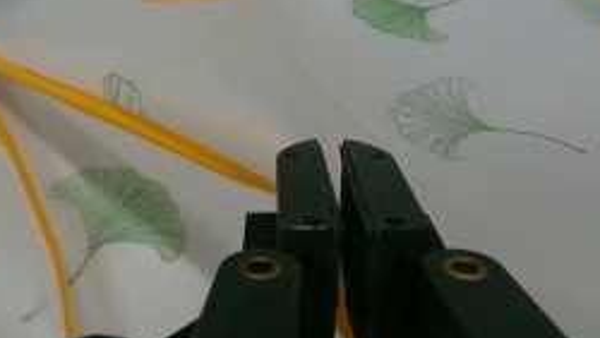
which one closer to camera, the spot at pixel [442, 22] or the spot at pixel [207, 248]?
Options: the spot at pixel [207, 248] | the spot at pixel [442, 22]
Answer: the spot at pixel [207, 248]
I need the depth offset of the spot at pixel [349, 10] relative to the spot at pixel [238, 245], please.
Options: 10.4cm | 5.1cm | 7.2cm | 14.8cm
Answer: 7.2cm
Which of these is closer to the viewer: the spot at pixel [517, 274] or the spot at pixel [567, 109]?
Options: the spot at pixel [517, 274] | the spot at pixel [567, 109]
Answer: the spot at pixel [517, 274]
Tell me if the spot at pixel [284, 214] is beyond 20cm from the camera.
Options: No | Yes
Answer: No
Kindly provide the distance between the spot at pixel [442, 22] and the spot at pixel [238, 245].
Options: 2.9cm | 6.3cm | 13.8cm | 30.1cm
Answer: 13.8cm
